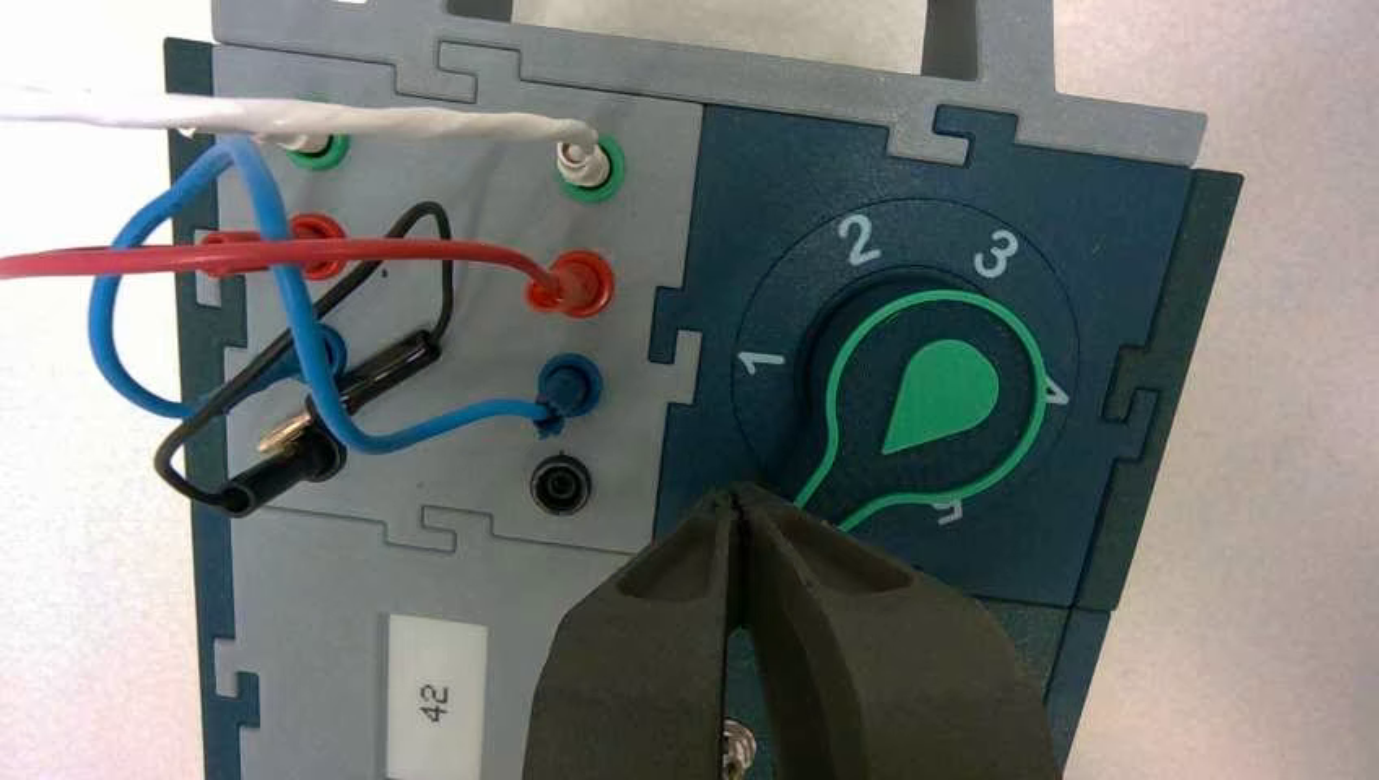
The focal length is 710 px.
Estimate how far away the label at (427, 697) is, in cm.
17.9
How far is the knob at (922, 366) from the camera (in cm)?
14.0
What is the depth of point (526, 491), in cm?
16.1
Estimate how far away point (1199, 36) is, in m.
0.212
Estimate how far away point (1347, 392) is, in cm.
23.8
